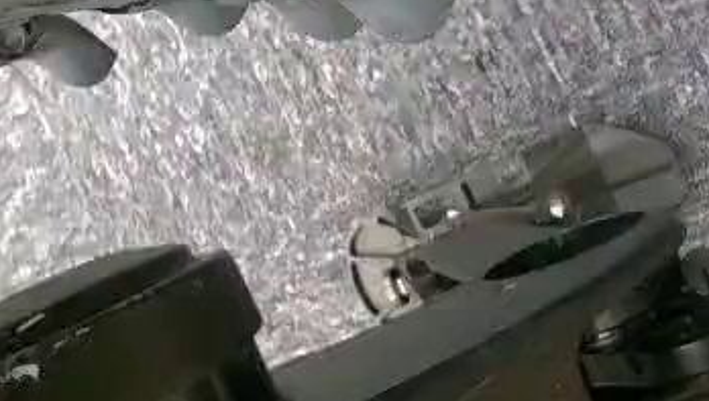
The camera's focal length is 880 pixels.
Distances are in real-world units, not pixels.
straight-line distance the point at (618, 86) to the point at (563, 33): 3 centimetres
the point at (117, 365) camera depth: 10 centimetres
Distance (the point at (496, 151), the point at (161, 308)): 30 centimetres
range to the point at (245, 47): 42 centimetres
